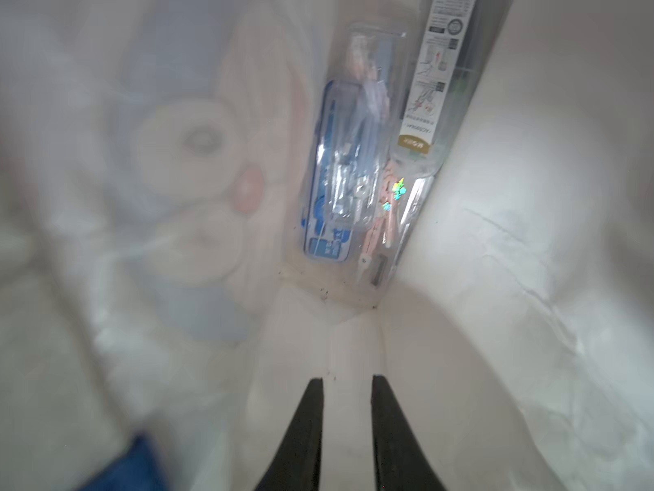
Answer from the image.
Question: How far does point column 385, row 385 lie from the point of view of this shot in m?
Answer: 0.090 m.

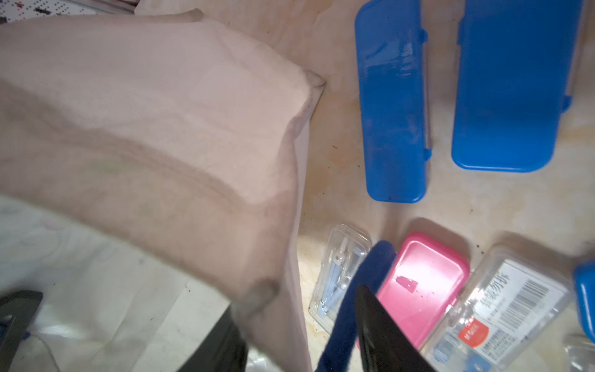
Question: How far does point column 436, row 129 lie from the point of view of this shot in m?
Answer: 0.171 m.

